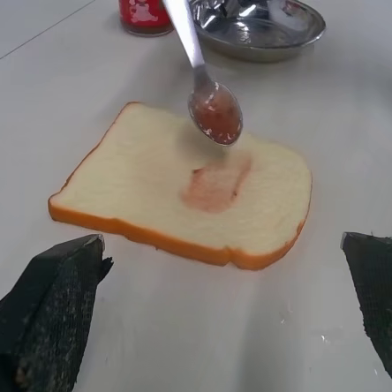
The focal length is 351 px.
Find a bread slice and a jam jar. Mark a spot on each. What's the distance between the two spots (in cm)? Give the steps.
Bread slice: at (176, 198), depth ≈ 20.3 cm
Jam jar: at (145, 13), depth ≈ 33.7 cm
Gap in the image plane ≈ 19.1 cm
Depth gap = 33.7 - 20.3 = 13.4 cm
Straight-line distance = sqrt(gap in the image plane^2 + depth gap^2) = sqrt(19.1^2 + 13.4^2) = 23.3 cm
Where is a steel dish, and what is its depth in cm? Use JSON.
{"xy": [259, 28], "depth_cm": 37.6}
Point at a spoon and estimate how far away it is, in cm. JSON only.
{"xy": [212, 106], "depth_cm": 20.5}
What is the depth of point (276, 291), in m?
0.18
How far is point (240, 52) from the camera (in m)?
0.33
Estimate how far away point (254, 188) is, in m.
0.21
